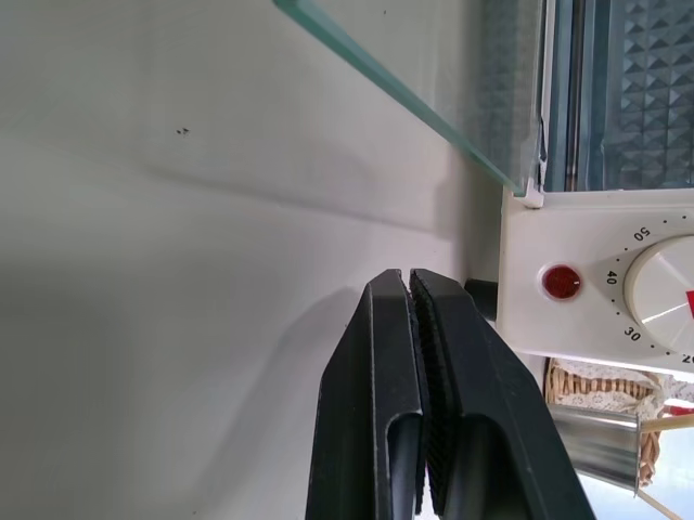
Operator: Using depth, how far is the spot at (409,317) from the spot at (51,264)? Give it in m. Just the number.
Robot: 0.057
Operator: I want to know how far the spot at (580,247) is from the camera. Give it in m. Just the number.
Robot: 0.167
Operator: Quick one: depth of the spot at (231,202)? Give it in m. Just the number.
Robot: 0.089
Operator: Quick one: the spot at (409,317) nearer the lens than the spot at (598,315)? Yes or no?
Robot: yes
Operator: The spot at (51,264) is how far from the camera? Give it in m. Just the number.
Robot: 0.064
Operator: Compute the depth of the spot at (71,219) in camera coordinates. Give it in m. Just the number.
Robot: 0.066
